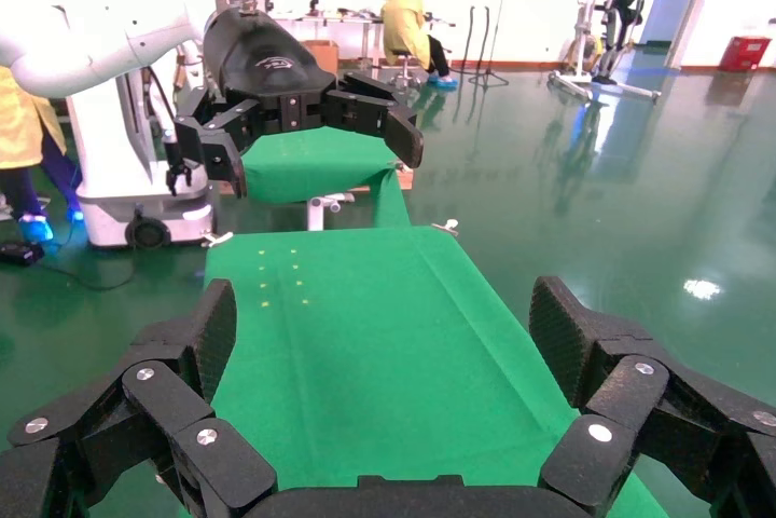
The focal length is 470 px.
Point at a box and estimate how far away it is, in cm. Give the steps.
Location: (746, 49)
Edge pixels: (744, 37), (744, 71)
Size in the image = 71 - 37 = 34 px
True size: about 31.4 cm
Distance = focal length * true size / size in the image = 470 * 31.4 / 34 = 434.1 cm
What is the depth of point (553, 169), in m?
2.621
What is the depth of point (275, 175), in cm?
129.7
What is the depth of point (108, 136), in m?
1.590
